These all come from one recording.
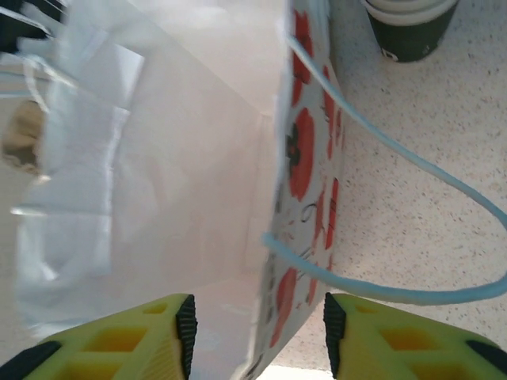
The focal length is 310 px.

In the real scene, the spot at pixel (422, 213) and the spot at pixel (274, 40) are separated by 23 centimeters, point to point.
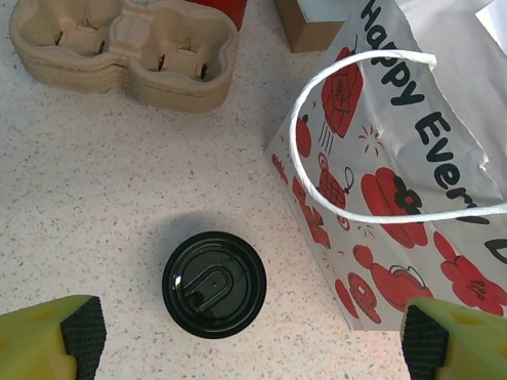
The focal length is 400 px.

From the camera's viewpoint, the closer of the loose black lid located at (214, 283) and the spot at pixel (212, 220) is the loose black lid located at (214, 283).
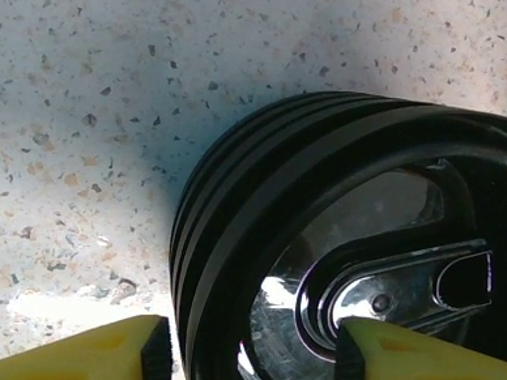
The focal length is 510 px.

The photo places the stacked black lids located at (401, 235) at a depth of 12 centimeters.
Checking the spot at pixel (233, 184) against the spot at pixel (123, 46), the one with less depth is the spot at pixel (233, 184).
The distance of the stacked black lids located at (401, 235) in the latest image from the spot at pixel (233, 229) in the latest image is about 4 centimeters.
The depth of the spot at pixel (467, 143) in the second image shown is 19 centimeters.
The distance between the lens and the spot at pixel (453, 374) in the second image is 7 centimeters.
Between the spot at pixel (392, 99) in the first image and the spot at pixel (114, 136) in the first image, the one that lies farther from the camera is the spot at pixel (392, 99) in the first image.
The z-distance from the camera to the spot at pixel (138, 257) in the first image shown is 23 centimeters.
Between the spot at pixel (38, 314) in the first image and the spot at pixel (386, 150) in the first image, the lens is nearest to the spot at pixel (38, 314) in the first image.
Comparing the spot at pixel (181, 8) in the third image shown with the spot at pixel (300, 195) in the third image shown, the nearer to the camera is the spot at pixel (300, 195) in the third image shown.
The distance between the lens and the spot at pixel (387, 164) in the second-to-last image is 24 centimeters.
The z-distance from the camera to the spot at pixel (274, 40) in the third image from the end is 24 centimeters.
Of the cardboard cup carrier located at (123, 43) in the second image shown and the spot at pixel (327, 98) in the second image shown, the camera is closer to the spot at pixel (327, 98) in the second image shown.
